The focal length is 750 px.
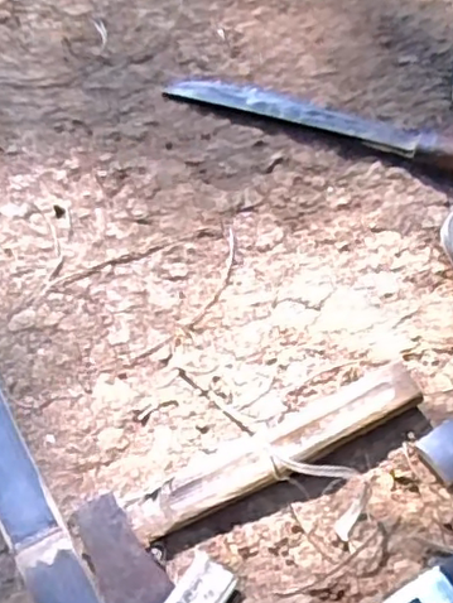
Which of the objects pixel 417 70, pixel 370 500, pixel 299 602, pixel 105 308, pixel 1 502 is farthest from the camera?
pixel 417 70

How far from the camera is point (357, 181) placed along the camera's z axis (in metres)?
0.707

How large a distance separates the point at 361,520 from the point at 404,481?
0.048 m

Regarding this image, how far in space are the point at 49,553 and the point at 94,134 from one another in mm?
465

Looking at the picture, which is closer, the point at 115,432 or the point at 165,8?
the point at 115,432

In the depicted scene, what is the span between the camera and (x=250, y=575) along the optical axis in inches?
19.74

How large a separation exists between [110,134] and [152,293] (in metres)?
0.200

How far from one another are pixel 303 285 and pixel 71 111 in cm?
31.2

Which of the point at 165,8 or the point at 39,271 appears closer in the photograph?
the point at 39,271

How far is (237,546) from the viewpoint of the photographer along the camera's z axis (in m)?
0.513

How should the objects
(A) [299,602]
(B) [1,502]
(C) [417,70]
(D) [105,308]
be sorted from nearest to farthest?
(B) [1,502] → (A) [299,602] → (D) [105,308] → (C) [417,70]

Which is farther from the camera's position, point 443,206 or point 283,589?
point 443,206

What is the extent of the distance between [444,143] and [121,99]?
0.327 m

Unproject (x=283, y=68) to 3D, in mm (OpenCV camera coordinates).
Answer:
(61, -248, 805)

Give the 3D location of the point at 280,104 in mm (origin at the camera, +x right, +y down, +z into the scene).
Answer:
(55, -199, 759)

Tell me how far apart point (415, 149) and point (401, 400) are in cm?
26.6

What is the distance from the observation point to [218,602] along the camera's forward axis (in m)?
0.480

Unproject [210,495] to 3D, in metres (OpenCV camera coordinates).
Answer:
(-0.011, 0.135, 0.517)

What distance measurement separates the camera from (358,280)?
0.645m

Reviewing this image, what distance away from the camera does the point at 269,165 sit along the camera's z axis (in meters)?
0.721

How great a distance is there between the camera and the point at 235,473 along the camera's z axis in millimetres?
524

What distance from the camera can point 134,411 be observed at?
0.569 meters

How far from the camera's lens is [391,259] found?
0.656 m
